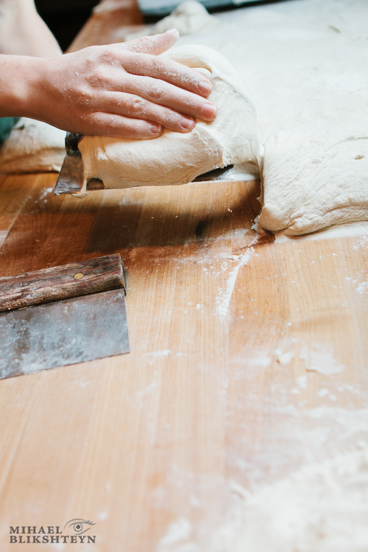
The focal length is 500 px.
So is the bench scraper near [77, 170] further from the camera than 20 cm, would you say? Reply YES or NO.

YES

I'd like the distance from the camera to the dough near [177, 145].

roughly 43 cm

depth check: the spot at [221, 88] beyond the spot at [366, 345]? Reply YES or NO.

YES

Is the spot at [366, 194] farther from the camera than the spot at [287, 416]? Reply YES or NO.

YES

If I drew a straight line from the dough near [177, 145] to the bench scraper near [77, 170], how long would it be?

roughly 10 cm

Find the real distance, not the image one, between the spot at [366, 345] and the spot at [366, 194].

roughly 15 cm

